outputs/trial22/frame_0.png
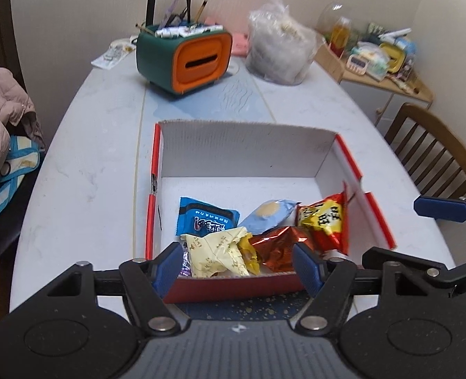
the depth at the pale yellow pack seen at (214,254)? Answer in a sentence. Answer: The pale yellow pack seen at (214,254) is at a depth of 279 millimeters.
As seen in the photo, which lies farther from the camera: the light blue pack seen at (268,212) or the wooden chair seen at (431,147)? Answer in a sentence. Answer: Of the light blue pack seen at (268,212) and the wooden chair seen at (431,147), the more remote from the camera is the wooden chair.
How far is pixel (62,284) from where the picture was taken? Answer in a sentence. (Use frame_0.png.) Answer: The range from the camera to pixel (62,284) is 75 millimeters.
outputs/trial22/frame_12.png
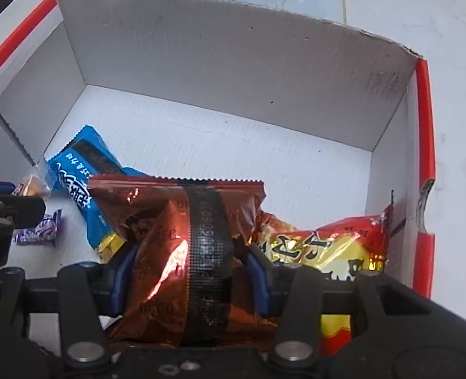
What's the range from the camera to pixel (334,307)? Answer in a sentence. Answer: In this image, the depth of pixel (334,307) is roughly 92 millimeters.
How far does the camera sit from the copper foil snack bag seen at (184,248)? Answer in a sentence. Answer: The copper foil snack bag seen at (184,248) is at a depth of 109 millimeters.
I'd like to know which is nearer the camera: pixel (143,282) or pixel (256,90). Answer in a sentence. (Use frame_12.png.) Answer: Between pixel (256,90) and pixel (143,282), the nearer to the camera turns out to be pixel (143,282).
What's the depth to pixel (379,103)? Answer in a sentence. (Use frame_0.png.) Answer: From the lens, pixel (379,103) is about 877 millimeters away.
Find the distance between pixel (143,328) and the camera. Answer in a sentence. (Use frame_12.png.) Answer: Pixel (143,328) is at a depth of 104 millimeters.
